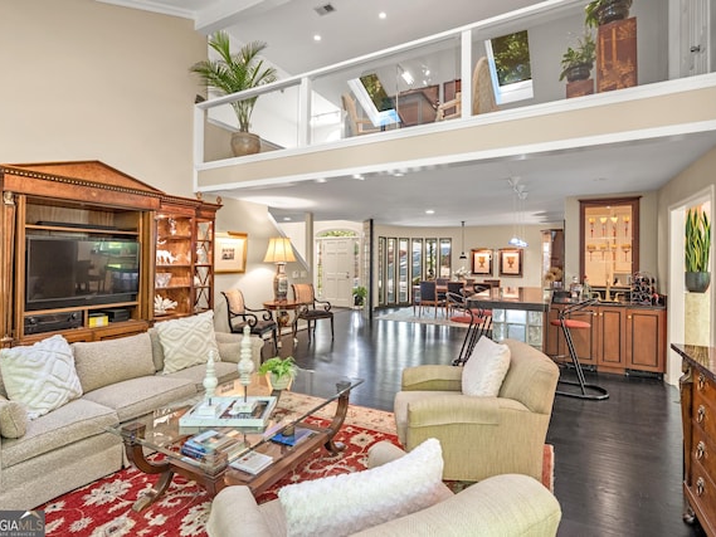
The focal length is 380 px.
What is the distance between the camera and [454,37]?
3744mm

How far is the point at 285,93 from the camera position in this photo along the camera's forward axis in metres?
7.26

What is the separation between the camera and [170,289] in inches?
208

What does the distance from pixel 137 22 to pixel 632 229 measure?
702 centimetres

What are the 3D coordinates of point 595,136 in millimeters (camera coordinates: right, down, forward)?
(1926, -1069, 3047)

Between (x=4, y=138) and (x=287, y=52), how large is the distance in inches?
177

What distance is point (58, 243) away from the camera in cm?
391

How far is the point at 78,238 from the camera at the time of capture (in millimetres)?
4132

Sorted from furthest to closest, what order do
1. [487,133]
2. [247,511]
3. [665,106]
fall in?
[487,133]
[665,106]
[247,511]

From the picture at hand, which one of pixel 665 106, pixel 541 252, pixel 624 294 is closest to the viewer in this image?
pixel 665 106

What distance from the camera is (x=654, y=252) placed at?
200 inches

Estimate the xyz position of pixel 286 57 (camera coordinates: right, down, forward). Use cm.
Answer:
(-127, -378, 688)

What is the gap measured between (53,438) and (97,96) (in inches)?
151

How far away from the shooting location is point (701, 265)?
362 cm

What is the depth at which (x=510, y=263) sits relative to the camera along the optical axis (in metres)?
11.4

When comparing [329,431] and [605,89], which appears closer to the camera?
[329,431]

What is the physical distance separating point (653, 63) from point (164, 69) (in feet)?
18.7

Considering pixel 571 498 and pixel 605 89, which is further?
pixel 605 89

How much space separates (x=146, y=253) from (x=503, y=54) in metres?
4.70

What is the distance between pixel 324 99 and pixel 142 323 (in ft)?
17.7

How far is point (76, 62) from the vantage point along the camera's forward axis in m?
4.23

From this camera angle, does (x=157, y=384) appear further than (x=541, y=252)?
No

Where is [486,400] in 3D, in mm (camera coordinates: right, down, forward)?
(793, 813, 2338)
